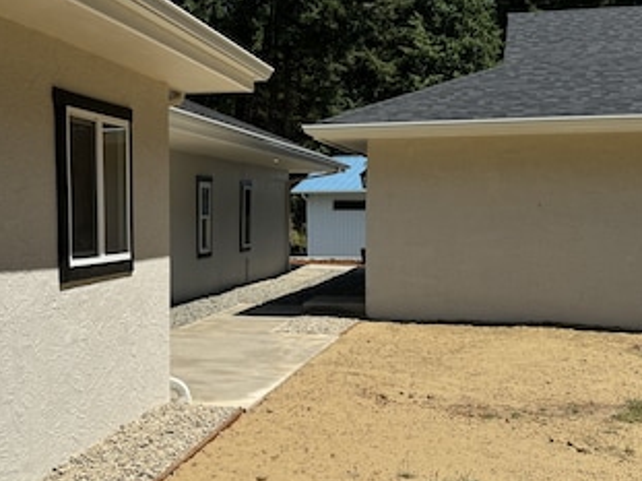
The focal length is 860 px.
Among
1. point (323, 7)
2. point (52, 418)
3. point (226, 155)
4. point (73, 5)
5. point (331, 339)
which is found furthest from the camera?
point (323, 7)

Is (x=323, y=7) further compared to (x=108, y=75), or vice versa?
(x=323, y=7)

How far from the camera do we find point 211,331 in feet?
38.8

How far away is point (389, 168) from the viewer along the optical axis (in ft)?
43.3

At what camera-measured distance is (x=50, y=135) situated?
5144mm

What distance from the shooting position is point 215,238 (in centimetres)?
1653

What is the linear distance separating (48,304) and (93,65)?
5.56 feet

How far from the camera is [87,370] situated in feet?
18.9

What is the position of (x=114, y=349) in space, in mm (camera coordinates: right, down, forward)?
(-1509, 799, 6186)

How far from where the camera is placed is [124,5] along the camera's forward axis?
15.4 feet

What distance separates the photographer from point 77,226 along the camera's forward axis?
18.9 ft

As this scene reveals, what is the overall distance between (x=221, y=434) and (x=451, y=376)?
3.31 m

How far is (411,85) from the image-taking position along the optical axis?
111ft

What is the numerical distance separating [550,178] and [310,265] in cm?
1527

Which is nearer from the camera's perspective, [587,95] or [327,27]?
[587,95]

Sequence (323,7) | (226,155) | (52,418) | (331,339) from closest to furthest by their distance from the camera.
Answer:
(52,418), (331,339), (226,155), (323,7)

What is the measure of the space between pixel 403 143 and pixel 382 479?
27.2ft

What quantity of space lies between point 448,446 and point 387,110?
7.66 meters

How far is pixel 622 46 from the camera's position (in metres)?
15.2

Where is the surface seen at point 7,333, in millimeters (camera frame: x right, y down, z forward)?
(-1747, 516, 4673)

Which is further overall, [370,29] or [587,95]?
[370,29]

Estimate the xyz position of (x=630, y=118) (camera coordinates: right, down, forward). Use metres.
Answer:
(4.05, -1.59, 11.79)

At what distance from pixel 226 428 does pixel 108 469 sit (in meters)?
1.33
